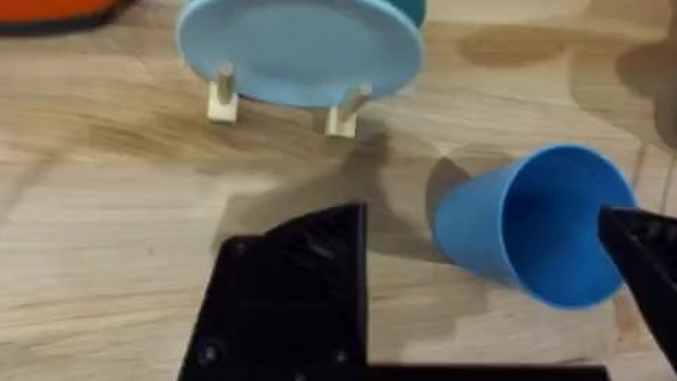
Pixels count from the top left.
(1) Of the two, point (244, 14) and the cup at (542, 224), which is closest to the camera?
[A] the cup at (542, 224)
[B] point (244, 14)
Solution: [B] point (244, 14)
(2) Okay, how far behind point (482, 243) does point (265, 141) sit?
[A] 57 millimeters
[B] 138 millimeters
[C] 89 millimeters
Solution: [A] 57 millimeters
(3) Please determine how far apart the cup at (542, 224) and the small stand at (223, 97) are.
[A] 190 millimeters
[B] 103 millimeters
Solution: [A] 190 millimeters
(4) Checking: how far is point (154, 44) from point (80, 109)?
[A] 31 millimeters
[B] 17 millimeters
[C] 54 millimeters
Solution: [C] 54 millimeters
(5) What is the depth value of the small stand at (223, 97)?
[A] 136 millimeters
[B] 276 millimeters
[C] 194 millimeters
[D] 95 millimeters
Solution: [B] 276 millimeters
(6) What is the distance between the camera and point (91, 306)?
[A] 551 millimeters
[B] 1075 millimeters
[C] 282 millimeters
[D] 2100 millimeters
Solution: [C] 282 millimeters
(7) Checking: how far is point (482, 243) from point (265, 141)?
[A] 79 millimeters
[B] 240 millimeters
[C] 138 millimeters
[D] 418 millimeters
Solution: [C] 138 millimeters
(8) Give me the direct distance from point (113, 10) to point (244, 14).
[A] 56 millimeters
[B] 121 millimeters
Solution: [B] 121 millimeters
